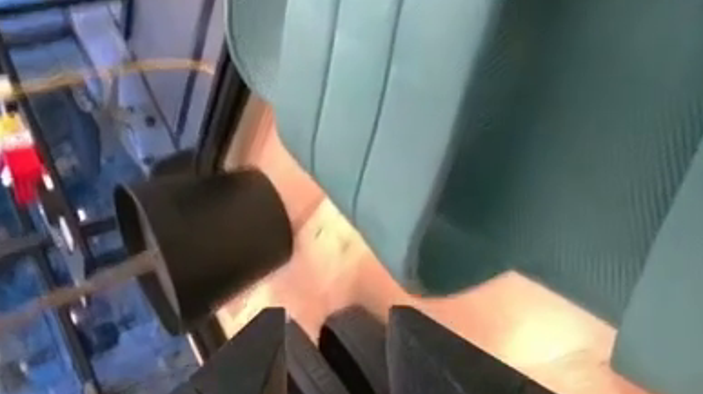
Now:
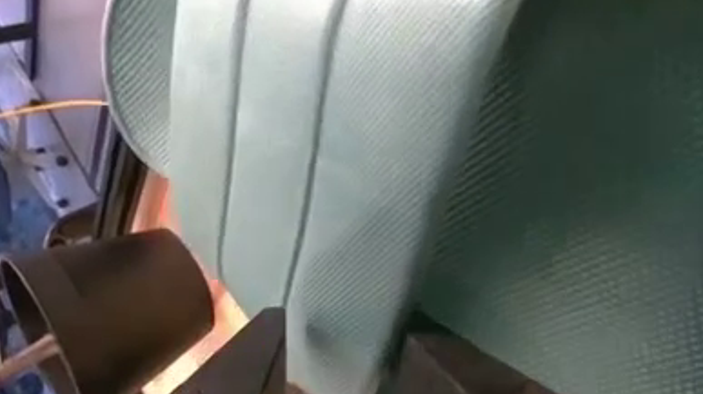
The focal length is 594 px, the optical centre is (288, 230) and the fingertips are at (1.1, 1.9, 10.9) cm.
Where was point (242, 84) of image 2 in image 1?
[339, 13]
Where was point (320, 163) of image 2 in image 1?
[391, 76]
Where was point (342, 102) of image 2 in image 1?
[408, 28]
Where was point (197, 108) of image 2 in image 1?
[304, 33]
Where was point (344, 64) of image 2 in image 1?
out of view
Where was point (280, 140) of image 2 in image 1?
[364, 58]
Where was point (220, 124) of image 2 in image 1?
[321, 46]
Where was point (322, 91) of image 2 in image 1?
[396, 19]
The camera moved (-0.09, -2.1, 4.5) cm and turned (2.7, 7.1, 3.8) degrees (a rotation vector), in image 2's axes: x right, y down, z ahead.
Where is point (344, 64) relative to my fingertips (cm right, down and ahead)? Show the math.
Same point in image 1: out of view, so can't triangulate
Estimated depth: about 9.0 cm
Right of the camera = (x - centre x) * depth / focal length = (344 - 288) * 9.0 / 594 = 0.8 cm
Down from the camera = (y - centre y) * depth / focal length = (64 - 230) * 9.0 / 594 = -2.5 cm
From the fingertips = (right, down, depth) - fingertips = (0.8, -2.5, 9.0) - (1.1, 1.9, 10.9) = (-0.3, -4.4, -1.9) cm
If I closed now, would that point be between the fingertips? no
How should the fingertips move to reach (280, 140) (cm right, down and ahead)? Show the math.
Same point in image 1: (364, 58)
Lens distortion: small
Without the rotation = (364, 58) rotated by (-2.7, -7.1, -3.8) degrees = (279, 87)
Disparity in y = 87 - 140 = -53 px
Pixels from centre = 87 - 230 = -143 px
Depth = (focal length * move down - pixels from centre * move ahead) / disparity = (594 * (-2.1) - (-143) * 4.5) / (-53) = (-1247.4 - (-643.5)) / (-53) = -603.9 / (-53) = 11.4 cm
Right of the camera = (x - centre x) * depth / focal length = (280 - 288) * 11.4 / 594 = -0.2 cm
Down from the camera = (y - centre y) * depth / focal length = (140 - 230) * 11.4 / 594 = -1.7 cm
From the fingertips = (right, down, depth) - fingertips = (-0.2, -1.7, 11.4) - (1.1, 1.9, 10.9) = (-1.3, -3.6, 0.5) cm
If I closed now, would that point be between the fingertips? no
